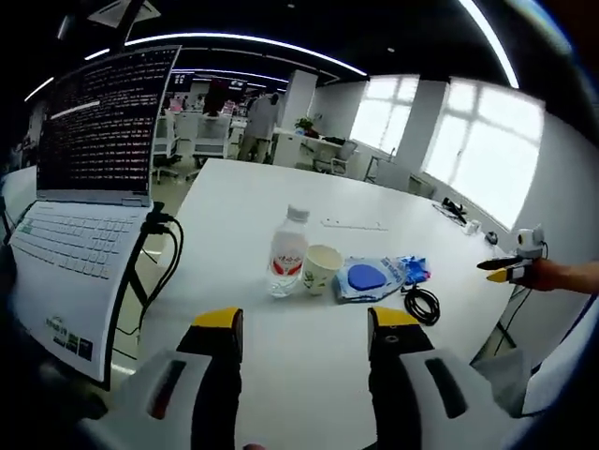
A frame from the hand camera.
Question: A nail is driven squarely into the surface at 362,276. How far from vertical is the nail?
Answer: around 2°

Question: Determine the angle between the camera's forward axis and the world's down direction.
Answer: around 60°

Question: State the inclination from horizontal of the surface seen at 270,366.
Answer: around 0°

